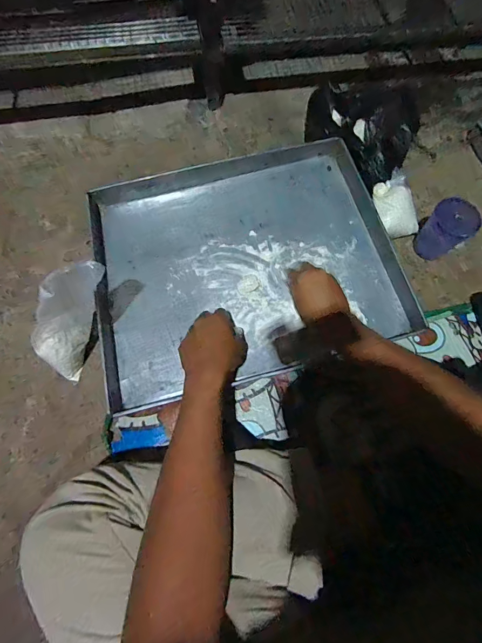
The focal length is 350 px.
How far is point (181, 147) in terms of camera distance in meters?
0.721

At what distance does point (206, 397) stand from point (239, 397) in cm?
15.6

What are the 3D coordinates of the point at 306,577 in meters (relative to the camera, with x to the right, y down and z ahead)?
(0.068, 0.261, 0.388)

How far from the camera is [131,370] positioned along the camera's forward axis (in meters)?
0.582

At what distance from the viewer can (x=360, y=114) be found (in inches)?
27.12

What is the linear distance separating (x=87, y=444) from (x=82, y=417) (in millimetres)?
42

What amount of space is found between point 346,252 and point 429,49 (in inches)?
29.65

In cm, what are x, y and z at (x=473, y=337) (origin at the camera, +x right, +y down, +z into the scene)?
(39.7, 2.5, 58.8)

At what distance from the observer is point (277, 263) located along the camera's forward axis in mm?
632

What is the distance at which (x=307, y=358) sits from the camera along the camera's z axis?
58.2 centimetres

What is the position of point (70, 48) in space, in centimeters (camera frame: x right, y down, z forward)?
(-31.2, -49.9, 59.0)

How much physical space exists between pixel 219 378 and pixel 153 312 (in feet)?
0.772

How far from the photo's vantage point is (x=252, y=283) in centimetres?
62.2

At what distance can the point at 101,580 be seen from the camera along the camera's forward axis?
0.353 metres

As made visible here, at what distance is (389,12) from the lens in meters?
0.846

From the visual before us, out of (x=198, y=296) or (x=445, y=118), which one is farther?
(x=445, y=118)

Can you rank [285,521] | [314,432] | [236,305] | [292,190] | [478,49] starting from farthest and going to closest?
[478,49]
[292,190]
[236,305]
[314,432]
[285,521]

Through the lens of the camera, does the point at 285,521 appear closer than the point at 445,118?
Yes

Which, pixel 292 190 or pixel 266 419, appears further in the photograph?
pixel 292 190

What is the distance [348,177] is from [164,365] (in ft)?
1.633

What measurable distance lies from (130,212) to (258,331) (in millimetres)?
343

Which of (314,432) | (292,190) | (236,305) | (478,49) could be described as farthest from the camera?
(478,49)

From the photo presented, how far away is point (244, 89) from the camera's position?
0.770 m
